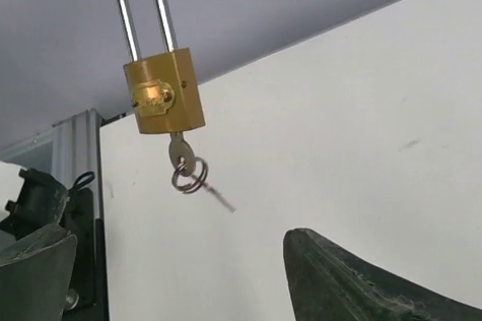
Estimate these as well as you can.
Prompt: is the brass padlock at pixel column 159, row 75 over 0.01 m wide
Response: yes

